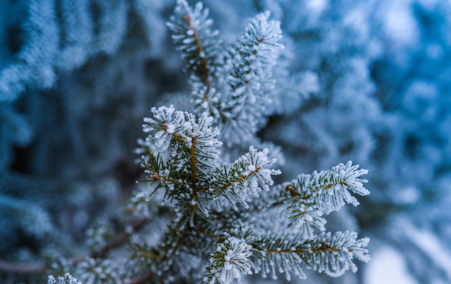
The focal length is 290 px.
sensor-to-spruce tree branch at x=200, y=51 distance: 8 inches
